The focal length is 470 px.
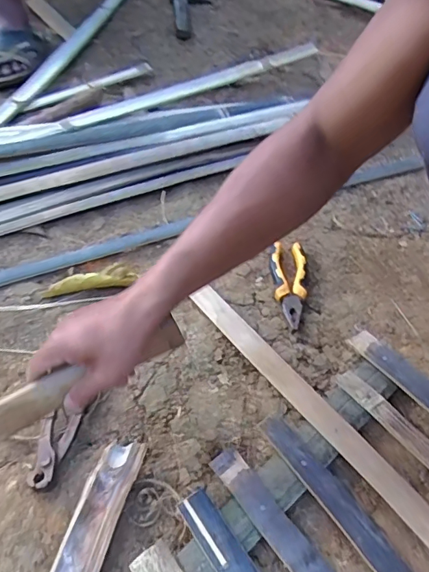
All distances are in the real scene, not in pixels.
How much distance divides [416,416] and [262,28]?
3.300ft

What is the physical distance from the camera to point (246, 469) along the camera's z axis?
472 millimetres

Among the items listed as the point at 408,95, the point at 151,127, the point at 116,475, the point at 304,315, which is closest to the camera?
the point at 408,95

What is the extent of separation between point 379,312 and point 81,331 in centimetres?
39.2

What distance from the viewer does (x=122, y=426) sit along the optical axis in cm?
53.0

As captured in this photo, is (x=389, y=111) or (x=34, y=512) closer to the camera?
(x=389, y=111)

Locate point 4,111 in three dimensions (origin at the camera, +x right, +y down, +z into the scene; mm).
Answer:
(-423, -352, 918)

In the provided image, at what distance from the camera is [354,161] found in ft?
1.40

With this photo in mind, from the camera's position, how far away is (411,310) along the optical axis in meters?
0.63

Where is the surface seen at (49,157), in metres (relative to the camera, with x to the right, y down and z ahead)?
(-0.278, -0.218, 0.773)

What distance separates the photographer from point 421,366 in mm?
578

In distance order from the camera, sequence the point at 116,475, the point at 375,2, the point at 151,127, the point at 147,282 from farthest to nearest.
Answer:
1. the point at 375,2
2. the point at 151,127
3. the point at 116,475
4. the point at 147,282

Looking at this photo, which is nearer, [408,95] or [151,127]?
[408,95]

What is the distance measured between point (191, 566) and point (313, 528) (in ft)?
0.40

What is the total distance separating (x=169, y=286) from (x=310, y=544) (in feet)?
0.86

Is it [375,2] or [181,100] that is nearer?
[181,100]

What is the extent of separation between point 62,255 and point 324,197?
40.1cm

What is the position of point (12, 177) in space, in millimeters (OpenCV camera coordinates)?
(-336, -181, 760)

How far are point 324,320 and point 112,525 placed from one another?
1.130ft

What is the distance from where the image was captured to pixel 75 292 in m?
0.63

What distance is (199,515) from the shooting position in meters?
0.44

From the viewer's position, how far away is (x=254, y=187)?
0.43 metres

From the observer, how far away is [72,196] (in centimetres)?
74.1
